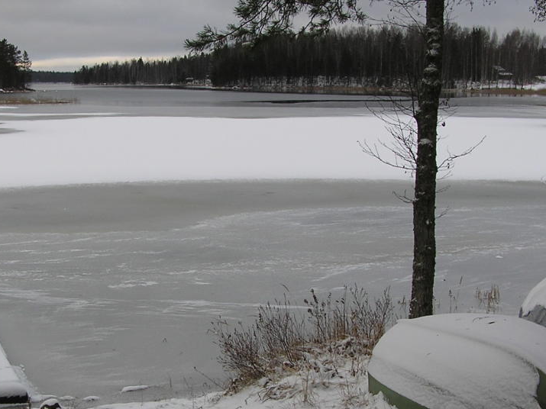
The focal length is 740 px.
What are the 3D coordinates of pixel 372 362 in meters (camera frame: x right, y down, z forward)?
(0.68, 1.09, 5.09)

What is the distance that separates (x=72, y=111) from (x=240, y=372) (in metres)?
47.2

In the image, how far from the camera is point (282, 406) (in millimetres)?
5465

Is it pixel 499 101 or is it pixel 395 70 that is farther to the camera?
pixel 499 101

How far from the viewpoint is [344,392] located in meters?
5.43

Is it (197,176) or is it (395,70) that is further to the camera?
(197,176)

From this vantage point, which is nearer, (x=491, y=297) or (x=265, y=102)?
(x=491, y=297)

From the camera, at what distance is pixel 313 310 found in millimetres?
8594

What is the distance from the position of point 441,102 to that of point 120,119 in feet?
110

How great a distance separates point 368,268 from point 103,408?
548cm

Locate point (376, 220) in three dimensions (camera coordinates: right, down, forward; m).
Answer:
(1.96, 0.32, 14.39)

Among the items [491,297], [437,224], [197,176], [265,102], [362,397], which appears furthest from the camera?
[265,102]

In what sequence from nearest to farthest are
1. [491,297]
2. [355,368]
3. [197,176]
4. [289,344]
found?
[355,368] < [289,344] < [491,297] < [197,176]

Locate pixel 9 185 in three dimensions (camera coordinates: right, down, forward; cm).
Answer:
(-643, -48, 1775)

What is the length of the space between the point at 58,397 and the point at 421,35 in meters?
4.68

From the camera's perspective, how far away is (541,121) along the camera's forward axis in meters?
41.5

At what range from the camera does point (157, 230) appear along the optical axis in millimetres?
13142

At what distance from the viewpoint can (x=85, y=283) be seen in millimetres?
9933

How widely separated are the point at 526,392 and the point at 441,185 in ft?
50.3

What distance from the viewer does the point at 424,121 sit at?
6511mm

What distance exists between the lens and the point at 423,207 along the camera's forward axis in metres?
6.67

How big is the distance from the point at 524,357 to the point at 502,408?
0.30 meters

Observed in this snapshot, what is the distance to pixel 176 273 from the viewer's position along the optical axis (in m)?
10.4
